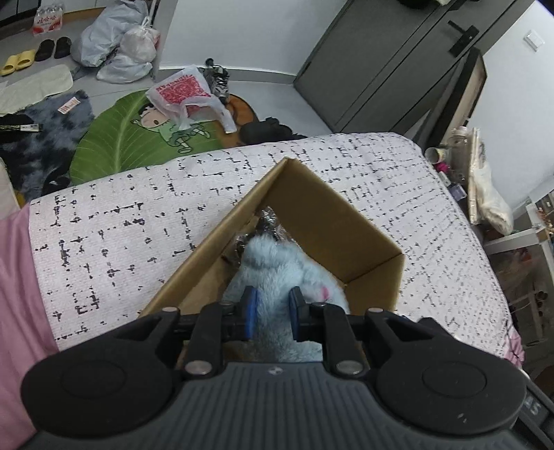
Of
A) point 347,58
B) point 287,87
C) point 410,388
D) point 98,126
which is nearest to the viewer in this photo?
point 410,388

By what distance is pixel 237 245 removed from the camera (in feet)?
0.80

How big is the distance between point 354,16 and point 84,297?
1.68 m

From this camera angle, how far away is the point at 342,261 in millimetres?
285

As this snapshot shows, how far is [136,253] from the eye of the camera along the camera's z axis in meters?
0.21

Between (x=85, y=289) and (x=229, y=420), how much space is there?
208 millimetres

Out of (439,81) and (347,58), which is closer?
(439,81)

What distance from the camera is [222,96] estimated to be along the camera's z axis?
3.425 feet

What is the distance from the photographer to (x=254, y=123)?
1.05 meters

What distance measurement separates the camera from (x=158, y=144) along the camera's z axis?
84.0cm

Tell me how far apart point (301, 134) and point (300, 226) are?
44.60 inches

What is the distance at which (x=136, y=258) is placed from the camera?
0.21 meters

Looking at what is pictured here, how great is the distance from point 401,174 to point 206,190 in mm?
444

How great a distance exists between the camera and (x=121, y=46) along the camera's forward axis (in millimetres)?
787

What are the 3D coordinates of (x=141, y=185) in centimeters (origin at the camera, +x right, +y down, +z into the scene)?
(-14.1, -4.8, 24.4)

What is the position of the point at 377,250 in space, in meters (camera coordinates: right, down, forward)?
(0.106, 0.020, 0.252)

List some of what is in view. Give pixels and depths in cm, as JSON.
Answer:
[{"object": "plain brown cardboard box", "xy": [332, 221], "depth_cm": 25.8}, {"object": "bedspread", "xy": [121, 225], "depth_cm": 21.7}]

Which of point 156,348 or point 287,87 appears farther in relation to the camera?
point 287,87
